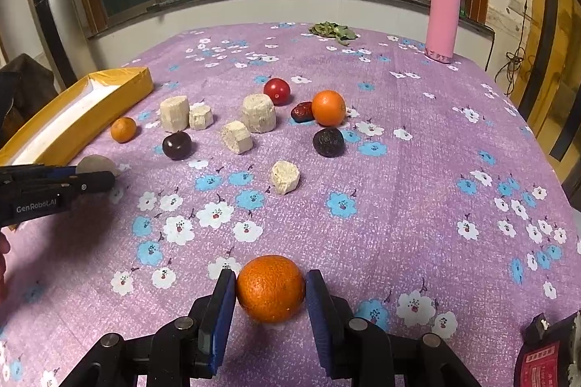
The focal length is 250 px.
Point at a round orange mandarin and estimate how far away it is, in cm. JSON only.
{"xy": [271, 288], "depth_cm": 10.9}
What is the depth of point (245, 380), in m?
0.11
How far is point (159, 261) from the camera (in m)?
0.15
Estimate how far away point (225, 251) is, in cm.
15.7
